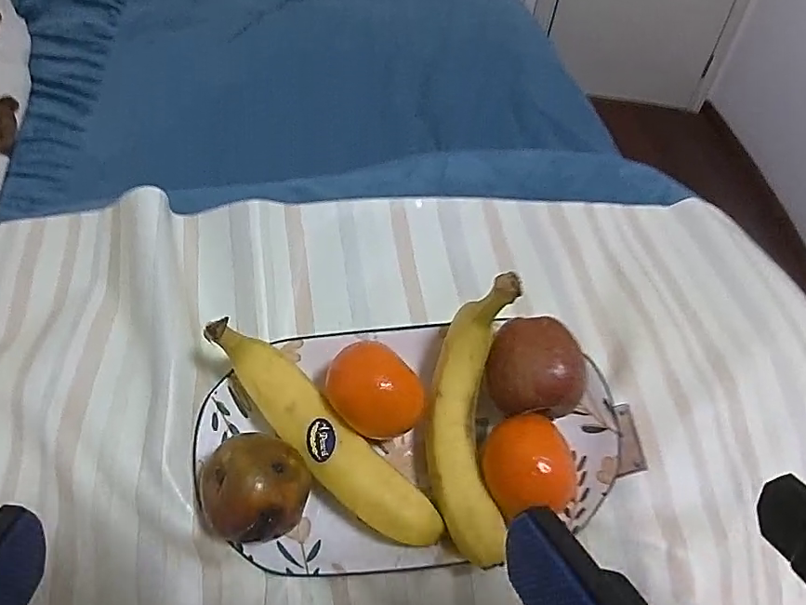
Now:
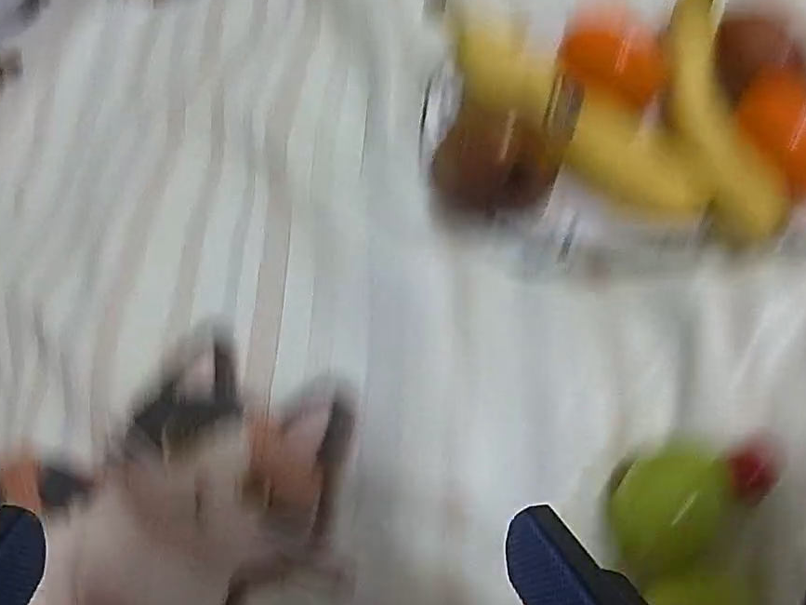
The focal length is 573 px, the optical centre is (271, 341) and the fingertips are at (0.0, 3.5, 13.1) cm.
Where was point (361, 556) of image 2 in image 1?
out of view
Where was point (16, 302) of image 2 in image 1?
out of view
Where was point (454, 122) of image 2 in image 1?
[217, 455]
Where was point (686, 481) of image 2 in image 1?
out of view
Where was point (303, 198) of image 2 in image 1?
[86, 521]
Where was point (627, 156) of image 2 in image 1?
[371, 490]
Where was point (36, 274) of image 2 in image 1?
out of view
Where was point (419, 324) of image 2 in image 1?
out of view
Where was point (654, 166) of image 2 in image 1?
[395, 497]
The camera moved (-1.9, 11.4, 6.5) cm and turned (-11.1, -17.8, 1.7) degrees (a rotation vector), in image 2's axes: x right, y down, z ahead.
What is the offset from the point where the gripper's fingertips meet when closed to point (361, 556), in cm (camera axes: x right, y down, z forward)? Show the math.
Match in image 1: out of view, so can't triangulate
Depth by eye ~ 21.8 cm
Right of the camera ~ 3.6 cm
Down from the camera ~ 8.7 cm
From the fingertips = (right, down, depth) - fingertips = (3.6, 8.7, 21.8) - (0.0, 3.5, 13.1) = (3.6, 5.2, 8.7) cm
Is that point where the fingertips would close? no
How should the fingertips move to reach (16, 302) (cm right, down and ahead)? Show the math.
Match in image 1: out of view, so can't triangulate
Depth by eye ~ 33.7 cm
Right of the camera ~ -16.2 cm
Down from the camera ~ -2.5 cm
From the fingertips = (right, down, depth) - fingertips = (-16.2, -2.5, 33.7) - (0.0, 3.5, 13.1) = (-16.2, -6.0, 20.6) cm
Is that point where the fingertips would close? no
